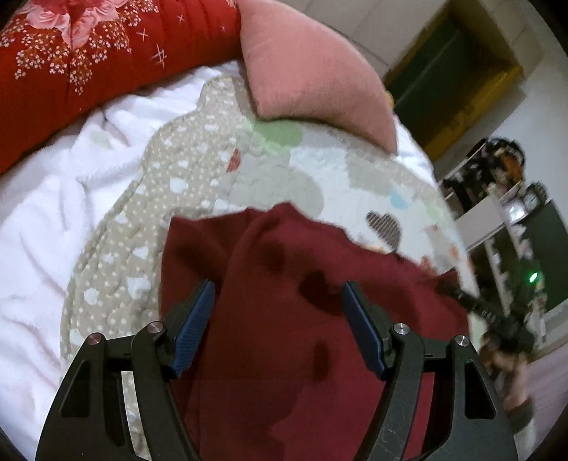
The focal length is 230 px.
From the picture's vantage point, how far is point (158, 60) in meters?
0.203

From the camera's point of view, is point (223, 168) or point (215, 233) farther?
point (223, 168)

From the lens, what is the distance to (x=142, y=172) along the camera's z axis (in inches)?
6.53

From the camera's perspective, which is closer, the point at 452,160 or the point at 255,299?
the point at 255,299

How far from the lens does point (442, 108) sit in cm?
194.2

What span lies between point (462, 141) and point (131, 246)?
279.9 centimetres

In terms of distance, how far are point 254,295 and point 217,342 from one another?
0.121 ft

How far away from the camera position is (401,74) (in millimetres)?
2060

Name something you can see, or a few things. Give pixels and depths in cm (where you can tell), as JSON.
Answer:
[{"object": "heart-patterned quilt", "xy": [317, 166], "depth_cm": 30.7}, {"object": "pink pillow", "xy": [310, 70], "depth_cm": 26.6}, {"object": "maroon shirt", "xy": [299, 320]}]

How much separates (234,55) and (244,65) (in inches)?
1.40

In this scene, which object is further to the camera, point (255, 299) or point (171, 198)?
point (171, 198)

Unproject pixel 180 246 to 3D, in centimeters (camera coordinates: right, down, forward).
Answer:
(-6.7, 1.0, 13.5)

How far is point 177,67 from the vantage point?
256 millimetres

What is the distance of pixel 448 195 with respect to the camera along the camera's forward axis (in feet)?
6.157

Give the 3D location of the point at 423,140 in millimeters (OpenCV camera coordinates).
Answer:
(1716, -1103, 2234)

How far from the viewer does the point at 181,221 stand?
14.4 centimetres

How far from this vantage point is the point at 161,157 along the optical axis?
0.600 feet

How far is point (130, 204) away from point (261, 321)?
0.133 m
